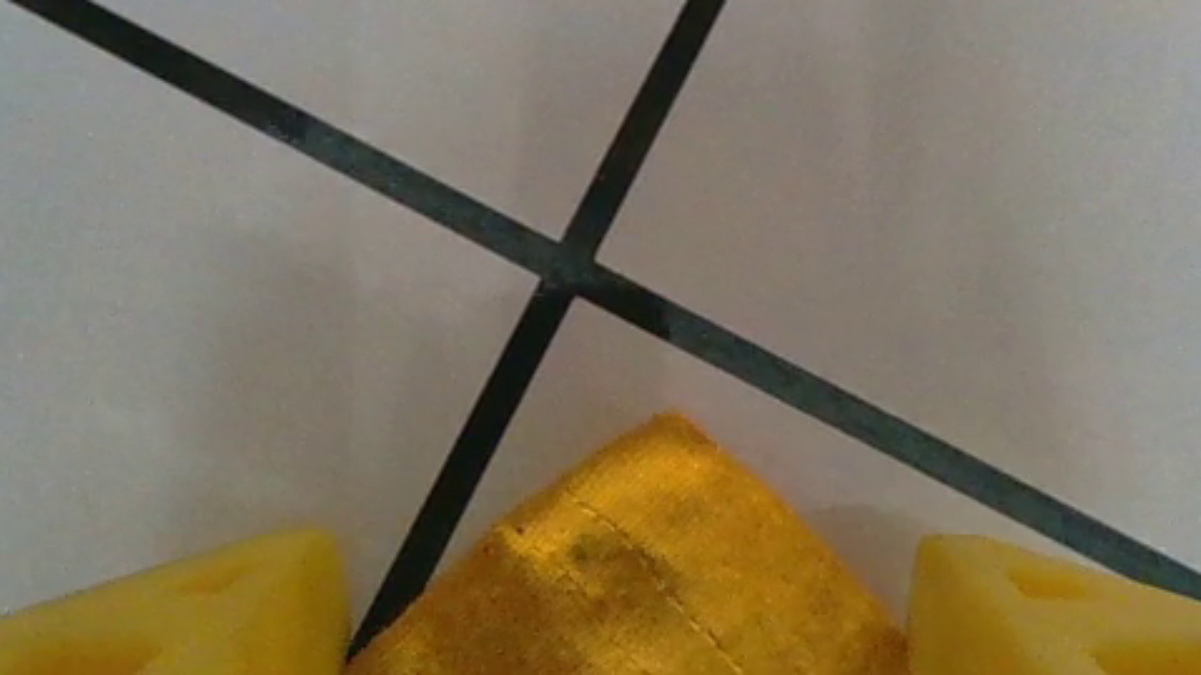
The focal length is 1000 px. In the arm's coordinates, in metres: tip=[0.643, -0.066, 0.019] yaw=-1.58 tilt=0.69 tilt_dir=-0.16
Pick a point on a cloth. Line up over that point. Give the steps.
Cloth: pixel (648, 646)
Where the gripper would land: (621, 574)
Gap right in the picture ≈ 0.003 m
Gap up in the picture ≈ -0.006 m
Picture right, in the arm's axes = (cos(yaw), sin(yaw)) = (cos(-1.58), sin(-1.58)) = (-0.009, -1.000)
Picture up, in the arm's axes = (-sin(yaw), cos(yaw)) = (1.000, -0.009)
Move = gap right * picture right + gap up * picture up = 0.003 * (-0.009, -1.000) + (-0.006) * (1.000, -0.009) = (-0.006, -0.003) m
Target = tip + move = (0.643, -0.066) + (-0.006, -0.003) = (0.637, -0.069) m
Length of the move = sqrt((-0.006)^2 + (-0.003)^2) = 0.007 m
Lined up before moving (within 0.02 m)? 0.007 < 0.02, so yes
